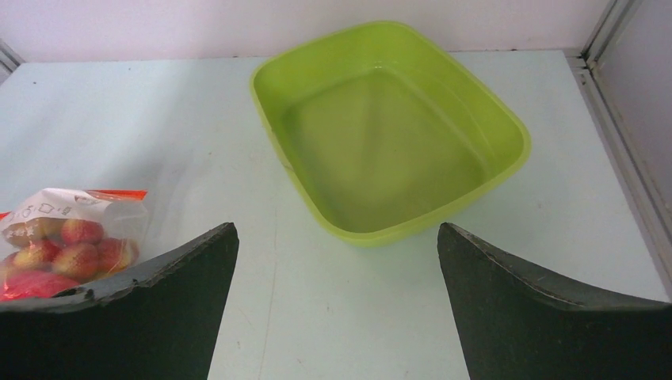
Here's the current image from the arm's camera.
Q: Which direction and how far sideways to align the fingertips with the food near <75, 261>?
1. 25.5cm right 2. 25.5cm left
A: 2
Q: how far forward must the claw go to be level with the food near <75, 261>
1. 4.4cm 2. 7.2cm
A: 2
